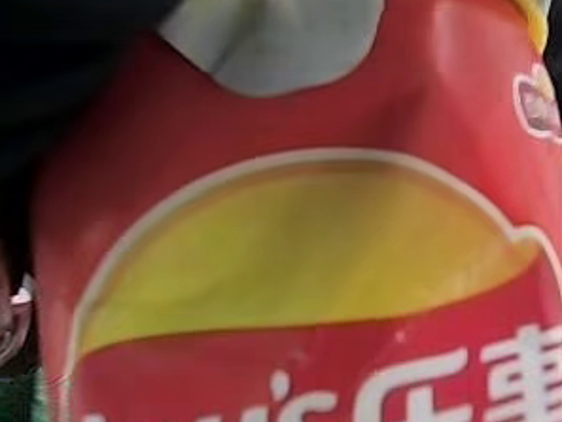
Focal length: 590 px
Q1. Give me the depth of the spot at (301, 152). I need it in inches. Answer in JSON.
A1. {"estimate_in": 2.7}

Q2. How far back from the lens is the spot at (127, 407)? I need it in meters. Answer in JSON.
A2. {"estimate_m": 0.076}

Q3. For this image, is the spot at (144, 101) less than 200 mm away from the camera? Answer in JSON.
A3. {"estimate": true}

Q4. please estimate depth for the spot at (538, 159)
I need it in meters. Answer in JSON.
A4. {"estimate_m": 0.077}

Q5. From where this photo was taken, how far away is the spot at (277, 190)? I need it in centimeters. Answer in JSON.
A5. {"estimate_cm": 7.0}

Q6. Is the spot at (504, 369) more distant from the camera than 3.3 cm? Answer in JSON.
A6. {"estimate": true}

